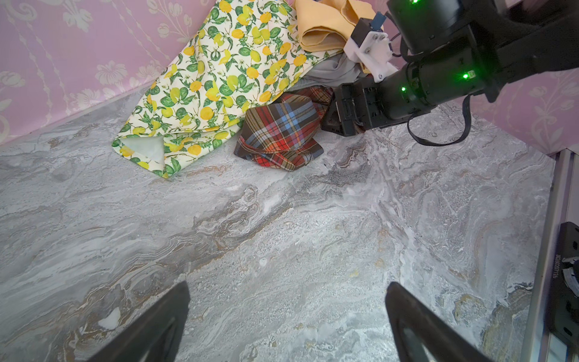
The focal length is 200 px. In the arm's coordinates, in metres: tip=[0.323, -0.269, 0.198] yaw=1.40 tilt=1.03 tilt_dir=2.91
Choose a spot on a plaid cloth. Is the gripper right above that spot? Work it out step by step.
Plaid cloth: at (282, 131)
Spot straight below the gripper: (269, 307)
Offset right in the picture ≈ 0.010 m
Offset up in the picture ≈ 0.231 m
Picture right, in the arm's axes = (cos(yaw), sin(yaw)) = (cos(1.40), sin(1.40)) = (0.170, 0.985)
Picture up, in the arm's axes = (-sin(yaw), cos(yaw)) = (-0.985, 0.170)
Move = offset right × picture right + offset up × picture up = 0.010 × (0.170, 0.985) + 0.231 × (-0.985, 0.170) = (-0.226, 0.049) m
Goal = tip + move = (0.323, -0.269) + (-0.226, 0.049) = (0.097, -0.220) m
Distance to move = √((-0.226)² + 0.049²) = 0.231 m
Lined up (within 0.02 m)? 0.231 ≥ 0.02, so no
